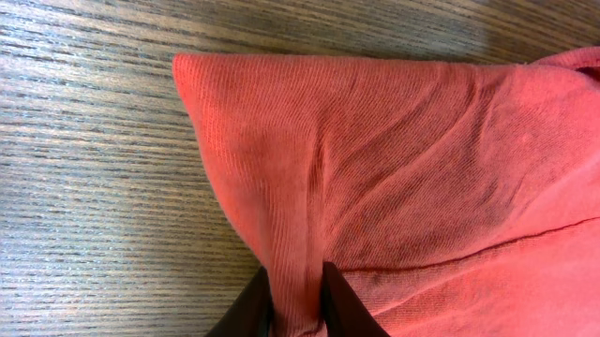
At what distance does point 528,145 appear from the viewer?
0.336ft

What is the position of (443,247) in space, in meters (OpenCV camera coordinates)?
(0.049, 0.027, 0.103)

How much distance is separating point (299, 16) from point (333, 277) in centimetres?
6.8

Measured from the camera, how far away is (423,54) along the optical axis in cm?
8.8

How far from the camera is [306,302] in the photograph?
79mm

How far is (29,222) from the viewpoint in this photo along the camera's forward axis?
74 mm

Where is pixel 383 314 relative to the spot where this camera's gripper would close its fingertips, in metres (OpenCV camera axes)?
(0.030, 0.017, 0.010)

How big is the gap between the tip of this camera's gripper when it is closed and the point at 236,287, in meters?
0.02

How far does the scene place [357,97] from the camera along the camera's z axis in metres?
0.08

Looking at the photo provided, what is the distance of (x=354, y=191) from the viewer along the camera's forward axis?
0.294ft

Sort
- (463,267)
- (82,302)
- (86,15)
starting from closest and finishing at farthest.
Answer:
(86,15) < (82,302) < (463,267)

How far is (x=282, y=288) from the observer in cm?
7.8

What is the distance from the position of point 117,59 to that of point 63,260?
0.06m

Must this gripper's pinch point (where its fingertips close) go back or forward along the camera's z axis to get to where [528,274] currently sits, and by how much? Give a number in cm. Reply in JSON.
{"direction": "forward", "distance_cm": 3.1}

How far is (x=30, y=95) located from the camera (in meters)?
0.07

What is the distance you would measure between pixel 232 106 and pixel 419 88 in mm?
51

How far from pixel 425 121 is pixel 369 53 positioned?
2.5 centimetres

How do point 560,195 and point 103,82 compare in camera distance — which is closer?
point 103,82

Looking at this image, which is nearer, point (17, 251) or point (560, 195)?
point (17, 251)

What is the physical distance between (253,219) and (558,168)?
109 mm

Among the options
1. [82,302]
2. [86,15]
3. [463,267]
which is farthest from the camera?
[463,267]

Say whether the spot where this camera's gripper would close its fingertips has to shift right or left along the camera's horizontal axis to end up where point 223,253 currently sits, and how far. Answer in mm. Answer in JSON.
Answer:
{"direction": "left", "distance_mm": 22}

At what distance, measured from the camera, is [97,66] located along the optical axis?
6.8 cm

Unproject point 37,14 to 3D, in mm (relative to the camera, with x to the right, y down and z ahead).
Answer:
(-54, -32, 62)

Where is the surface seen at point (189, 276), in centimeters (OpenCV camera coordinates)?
(-3.3, 3.2, 9.1)

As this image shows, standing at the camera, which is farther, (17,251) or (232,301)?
(232,301)

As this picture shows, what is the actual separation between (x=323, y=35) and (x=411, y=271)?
0.261 ft
